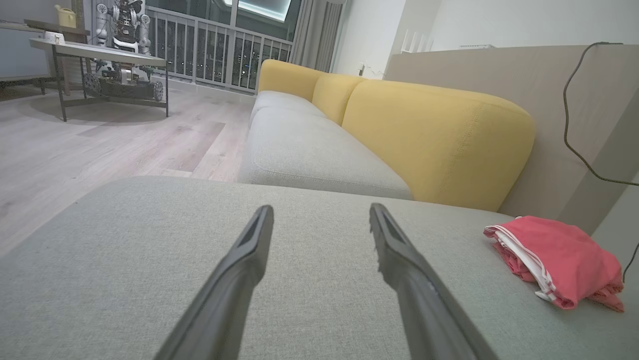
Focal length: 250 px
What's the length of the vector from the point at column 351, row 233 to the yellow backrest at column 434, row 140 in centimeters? 57.4
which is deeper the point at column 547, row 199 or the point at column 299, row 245 point at column 547, row 199
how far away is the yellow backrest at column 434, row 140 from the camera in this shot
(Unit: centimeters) 81.2
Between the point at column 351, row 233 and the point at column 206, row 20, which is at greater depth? point at column 206, row 20
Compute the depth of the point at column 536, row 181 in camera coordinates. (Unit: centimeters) 74.1
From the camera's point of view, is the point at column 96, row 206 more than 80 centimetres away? no
